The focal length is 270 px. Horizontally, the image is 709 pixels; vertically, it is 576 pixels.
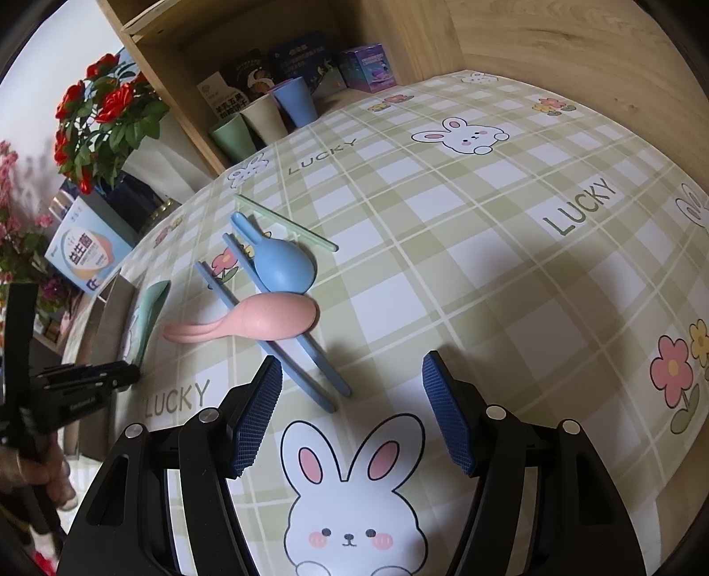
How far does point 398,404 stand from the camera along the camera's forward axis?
11.8cm

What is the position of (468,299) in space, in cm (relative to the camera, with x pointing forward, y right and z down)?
(13.5, 6.0, 0.6)

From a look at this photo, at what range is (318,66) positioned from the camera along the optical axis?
1.793ft

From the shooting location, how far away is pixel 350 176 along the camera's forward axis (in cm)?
24.9

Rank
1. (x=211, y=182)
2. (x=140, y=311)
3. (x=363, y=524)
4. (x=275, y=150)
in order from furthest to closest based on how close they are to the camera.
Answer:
(x=211, y=182)
(x=275, y=150)
(x=140, y=311)
(x=363, y=524)

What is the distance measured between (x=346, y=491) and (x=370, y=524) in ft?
0.066

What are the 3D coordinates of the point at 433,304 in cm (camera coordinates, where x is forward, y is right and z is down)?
(14.2, 4.2, 0.9)

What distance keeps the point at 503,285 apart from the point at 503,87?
0.380 metres

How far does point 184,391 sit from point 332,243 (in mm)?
159

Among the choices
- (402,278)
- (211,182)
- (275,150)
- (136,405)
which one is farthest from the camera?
(211,182)

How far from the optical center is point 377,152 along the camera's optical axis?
261mm

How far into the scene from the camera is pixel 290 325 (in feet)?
0.510

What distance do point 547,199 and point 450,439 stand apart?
0.171m

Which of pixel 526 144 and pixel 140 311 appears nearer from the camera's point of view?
pixel 526 144

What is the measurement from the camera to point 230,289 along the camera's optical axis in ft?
0.707

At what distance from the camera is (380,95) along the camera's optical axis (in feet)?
1.332

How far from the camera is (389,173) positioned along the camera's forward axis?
229mm

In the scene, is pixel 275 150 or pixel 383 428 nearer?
pixel 383 428

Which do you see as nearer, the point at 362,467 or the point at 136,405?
the point at 362,467

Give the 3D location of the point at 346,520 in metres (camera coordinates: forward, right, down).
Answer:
(0.091, -0.003, 0.105)

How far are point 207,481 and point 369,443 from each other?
82 mm

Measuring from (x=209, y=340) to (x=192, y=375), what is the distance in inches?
1.25

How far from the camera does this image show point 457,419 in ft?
0.246
